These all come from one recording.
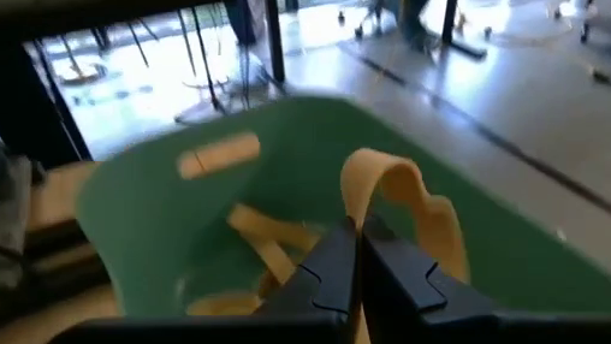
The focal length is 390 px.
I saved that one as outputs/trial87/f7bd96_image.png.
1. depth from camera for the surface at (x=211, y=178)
1 foot
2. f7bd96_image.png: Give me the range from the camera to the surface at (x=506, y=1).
12 feet
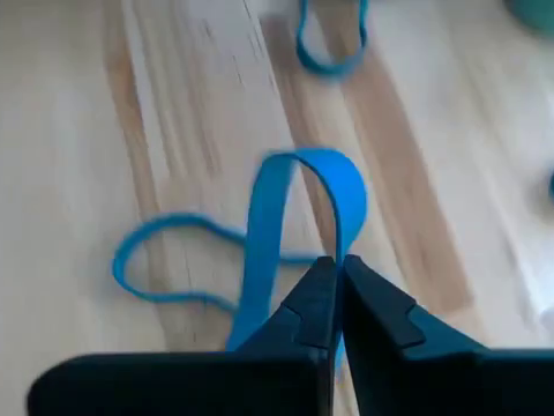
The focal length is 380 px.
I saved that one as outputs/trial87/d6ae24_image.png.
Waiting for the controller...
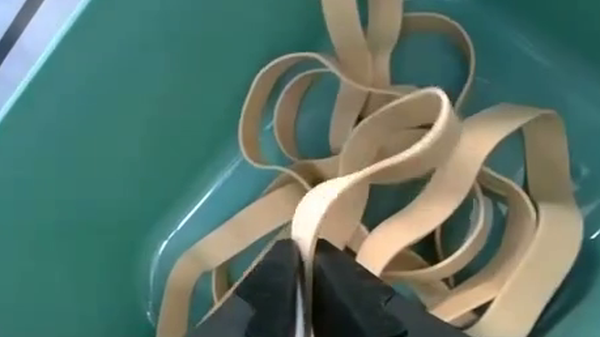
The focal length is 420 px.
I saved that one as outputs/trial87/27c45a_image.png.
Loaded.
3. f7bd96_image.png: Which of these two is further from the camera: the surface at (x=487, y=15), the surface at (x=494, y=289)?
The surface at (x=487, y=15)
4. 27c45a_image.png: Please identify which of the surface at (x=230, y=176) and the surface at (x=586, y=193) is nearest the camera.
The surface at (x=586, y=193)
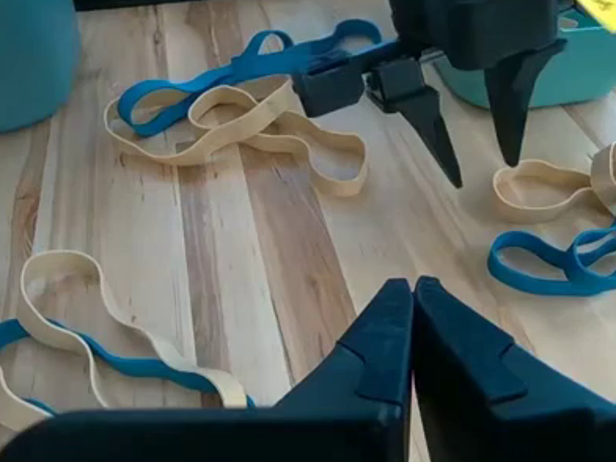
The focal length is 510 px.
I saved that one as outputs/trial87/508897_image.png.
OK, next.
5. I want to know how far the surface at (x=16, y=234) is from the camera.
1 foot
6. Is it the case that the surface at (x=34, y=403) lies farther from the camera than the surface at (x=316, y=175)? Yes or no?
No
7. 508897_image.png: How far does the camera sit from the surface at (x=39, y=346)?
1 foot
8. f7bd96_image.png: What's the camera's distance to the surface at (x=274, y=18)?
8 feet
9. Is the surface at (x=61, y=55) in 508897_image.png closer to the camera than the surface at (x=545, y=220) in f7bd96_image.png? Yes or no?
Yes
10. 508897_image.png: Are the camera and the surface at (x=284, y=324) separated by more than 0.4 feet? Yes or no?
Yes
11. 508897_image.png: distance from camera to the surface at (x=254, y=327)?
1 foot
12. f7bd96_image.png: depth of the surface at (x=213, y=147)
1 foot
